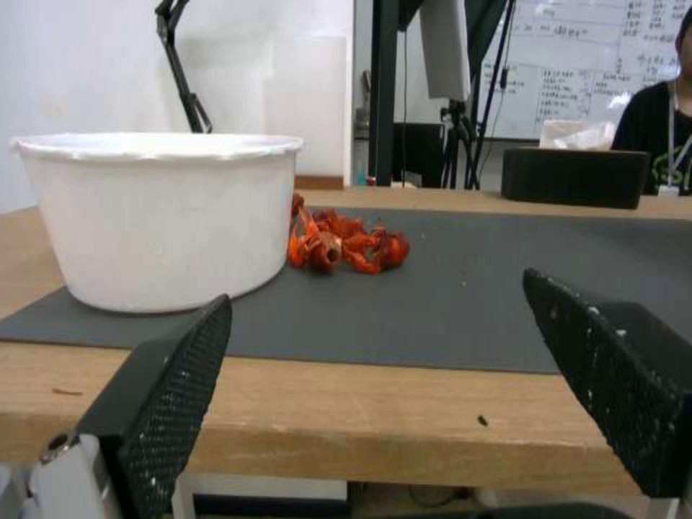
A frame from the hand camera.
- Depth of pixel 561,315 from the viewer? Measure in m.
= 0.097
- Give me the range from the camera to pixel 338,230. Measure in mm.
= 369
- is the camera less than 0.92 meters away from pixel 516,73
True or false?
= false
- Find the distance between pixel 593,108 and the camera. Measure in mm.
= 2193
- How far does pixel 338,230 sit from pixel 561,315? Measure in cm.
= 28.2
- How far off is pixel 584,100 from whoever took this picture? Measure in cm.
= 218.3
